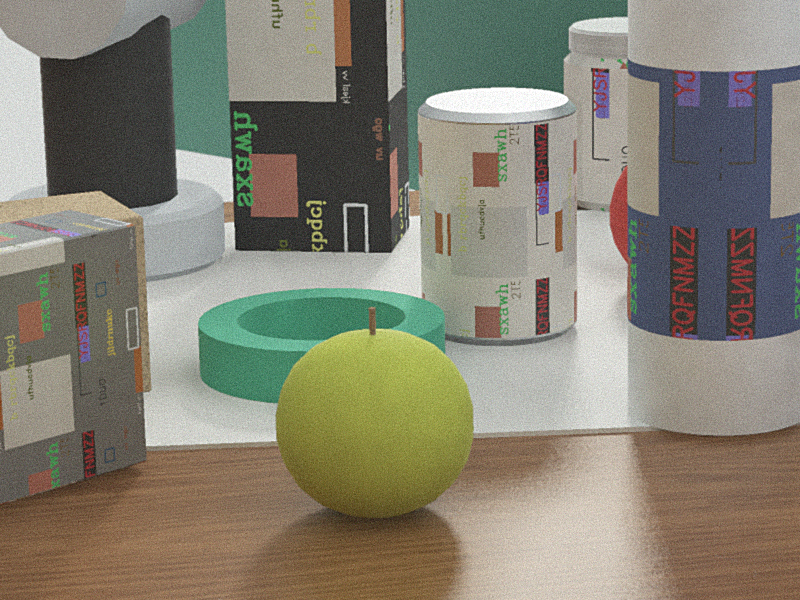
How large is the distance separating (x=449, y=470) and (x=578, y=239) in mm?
465

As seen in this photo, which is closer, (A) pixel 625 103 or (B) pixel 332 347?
(B) pixel 332 347

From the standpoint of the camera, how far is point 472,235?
1.128m

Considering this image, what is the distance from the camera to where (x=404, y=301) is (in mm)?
1132

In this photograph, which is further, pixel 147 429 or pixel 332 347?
pixel 147 429

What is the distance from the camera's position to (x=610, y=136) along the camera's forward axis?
1401 millimetres

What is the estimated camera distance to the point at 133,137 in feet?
4.203

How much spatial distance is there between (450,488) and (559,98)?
0.863 ft

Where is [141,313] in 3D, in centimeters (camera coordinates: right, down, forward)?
(-11.3, 0.6, 107.3)

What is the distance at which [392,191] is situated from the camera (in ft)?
4.353

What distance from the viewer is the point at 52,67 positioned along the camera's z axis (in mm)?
1279

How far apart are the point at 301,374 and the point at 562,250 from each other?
0.266 metres

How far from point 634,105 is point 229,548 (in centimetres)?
25.3

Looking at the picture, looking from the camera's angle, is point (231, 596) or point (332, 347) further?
point (332, 347)

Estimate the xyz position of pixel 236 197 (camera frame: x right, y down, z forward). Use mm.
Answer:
(-89, -56, 1335)

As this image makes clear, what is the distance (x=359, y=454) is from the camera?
887mm

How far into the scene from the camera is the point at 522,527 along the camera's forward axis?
0.909 meters

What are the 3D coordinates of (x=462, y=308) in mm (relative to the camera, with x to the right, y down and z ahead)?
(29, 4, 1140)

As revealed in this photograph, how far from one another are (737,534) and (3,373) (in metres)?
0.281

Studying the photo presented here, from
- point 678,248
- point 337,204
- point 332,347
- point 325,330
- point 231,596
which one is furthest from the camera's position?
point 337,204

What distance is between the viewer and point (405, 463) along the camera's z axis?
2.919ft

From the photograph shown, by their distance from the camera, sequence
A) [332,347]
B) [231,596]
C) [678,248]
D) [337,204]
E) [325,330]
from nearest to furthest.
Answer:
[231,596] → [332,347] → [678,248] → [325,330] → [337,204]

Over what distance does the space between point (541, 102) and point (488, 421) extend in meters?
0.182
